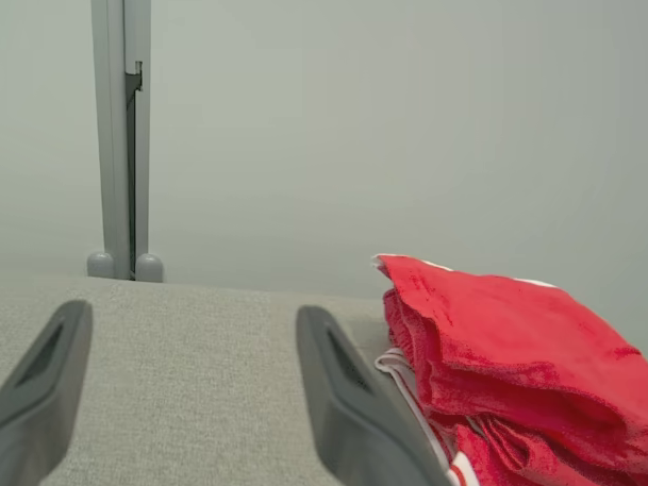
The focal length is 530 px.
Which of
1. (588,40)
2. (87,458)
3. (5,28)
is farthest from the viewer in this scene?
(588,40)

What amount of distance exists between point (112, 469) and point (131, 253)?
20.68 inches

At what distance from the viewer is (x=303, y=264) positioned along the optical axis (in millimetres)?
758

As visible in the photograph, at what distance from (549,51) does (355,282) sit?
1.168 feet

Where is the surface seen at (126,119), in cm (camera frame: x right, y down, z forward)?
(-25.1, -16.1, 64.5)

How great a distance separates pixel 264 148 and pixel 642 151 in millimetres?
466

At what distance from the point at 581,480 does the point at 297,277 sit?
517 millimetres

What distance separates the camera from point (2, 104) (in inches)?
23.72

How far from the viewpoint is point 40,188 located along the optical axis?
65.3 cm

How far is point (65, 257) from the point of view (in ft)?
2.295

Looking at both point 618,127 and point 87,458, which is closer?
point 87,458

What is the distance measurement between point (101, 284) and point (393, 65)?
43.2 centimetres

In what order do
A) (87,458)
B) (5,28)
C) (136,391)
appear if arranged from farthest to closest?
(5,28) → (136,391) → (87,458)

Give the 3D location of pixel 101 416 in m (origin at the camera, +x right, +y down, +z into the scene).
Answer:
(-0.125, 0.099, 0.273)

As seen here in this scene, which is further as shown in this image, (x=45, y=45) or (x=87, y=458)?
(x=45, y=45)

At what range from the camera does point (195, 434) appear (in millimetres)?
279

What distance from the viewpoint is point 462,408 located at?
0.298 m

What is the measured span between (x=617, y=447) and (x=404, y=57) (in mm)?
496

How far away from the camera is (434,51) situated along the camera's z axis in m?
0.662

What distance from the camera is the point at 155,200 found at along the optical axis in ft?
2.266

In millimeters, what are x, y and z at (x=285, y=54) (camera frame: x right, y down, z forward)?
(-48, -221, 638)

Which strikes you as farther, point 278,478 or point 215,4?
point 215,4

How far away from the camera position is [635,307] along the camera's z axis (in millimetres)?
852
